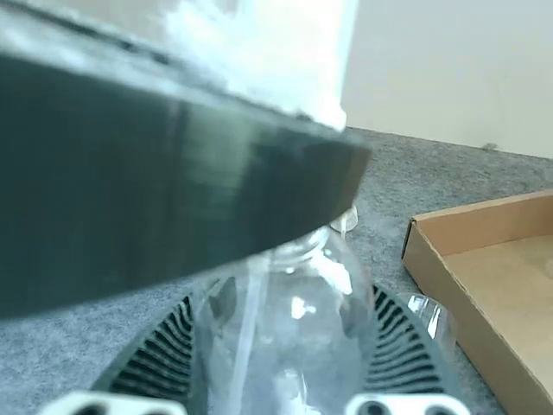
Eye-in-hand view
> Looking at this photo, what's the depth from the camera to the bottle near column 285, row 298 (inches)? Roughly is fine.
4 inches.
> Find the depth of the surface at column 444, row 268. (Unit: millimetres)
232 millimetres.
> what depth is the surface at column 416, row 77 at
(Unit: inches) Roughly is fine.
16 inches.
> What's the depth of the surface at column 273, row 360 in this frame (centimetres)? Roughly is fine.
9 centimetres.
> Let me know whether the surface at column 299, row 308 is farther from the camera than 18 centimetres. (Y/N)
N.
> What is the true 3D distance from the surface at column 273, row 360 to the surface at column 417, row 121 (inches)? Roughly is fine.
16 inches.
